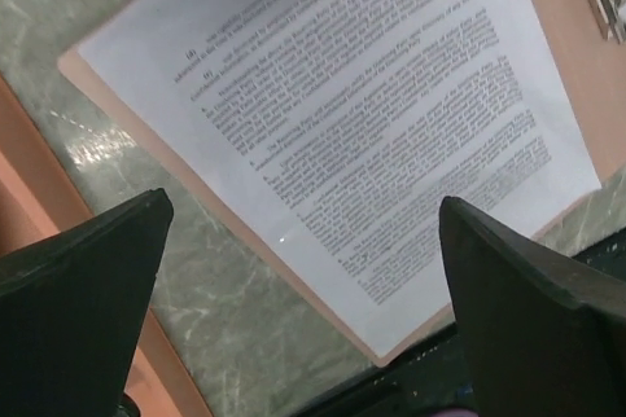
<question>Which is more near to the fingers, the folder seen at (621, 106) or the sheet seen at (341, 61)?</question>
<answer>sheet</answer>
